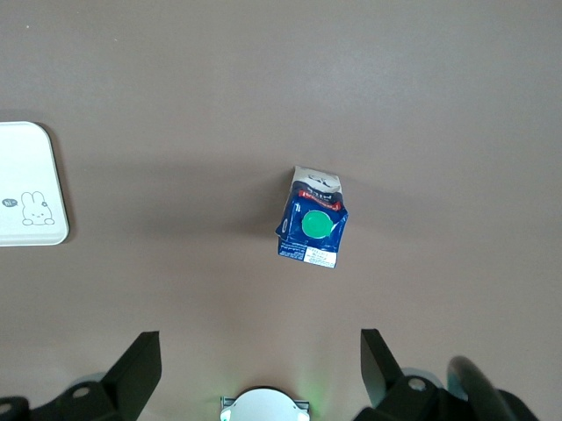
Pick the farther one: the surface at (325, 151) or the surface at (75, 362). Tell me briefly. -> the surface at (75, 362)
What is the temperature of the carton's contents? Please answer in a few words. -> The photo cannot show that.
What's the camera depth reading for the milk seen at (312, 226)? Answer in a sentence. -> The depth is 0.394 m.
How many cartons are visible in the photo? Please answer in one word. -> One
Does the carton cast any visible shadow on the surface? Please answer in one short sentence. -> Yes, soft shadows are visible on the surface beside the carton.
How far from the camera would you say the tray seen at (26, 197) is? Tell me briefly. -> About 0.602 m.
